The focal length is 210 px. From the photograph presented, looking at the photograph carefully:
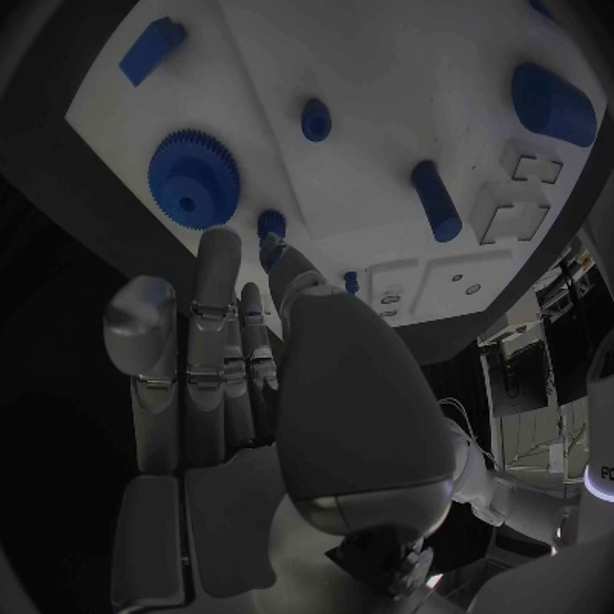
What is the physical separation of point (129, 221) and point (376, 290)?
0.855 feet

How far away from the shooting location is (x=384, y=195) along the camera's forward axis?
12.3 cm

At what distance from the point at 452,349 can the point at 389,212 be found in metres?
0.55

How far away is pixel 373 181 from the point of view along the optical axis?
0.380ft

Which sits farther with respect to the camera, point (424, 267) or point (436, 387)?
point (436, 387)

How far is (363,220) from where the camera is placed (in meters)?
0.14

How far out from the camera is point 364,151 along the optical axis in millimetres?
100

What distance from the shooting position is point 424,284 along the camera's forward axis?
0.736 feet

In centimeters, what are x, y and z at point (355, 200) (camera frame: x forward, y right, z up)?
(12.7, 3.2, 5.6)

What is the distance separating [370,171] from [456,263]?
0.496 ft

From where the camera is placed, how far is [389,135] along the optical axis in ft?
0.30

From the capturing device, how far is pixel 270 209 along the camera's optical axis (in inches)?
5.80

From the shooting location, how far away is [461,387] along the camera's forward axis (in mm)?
1199

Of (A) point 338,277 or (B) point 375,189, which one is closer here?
(B) point 375,189

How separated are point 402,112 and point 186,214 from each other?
13.5 centimetres

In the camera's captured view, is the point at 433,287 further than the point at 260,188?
Yes

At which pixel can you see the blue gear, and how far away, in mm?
(194, 178), 98 mm

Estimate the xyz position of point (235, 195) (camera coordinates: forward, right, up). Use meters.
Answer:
(0.122, -0.045, 0.059)
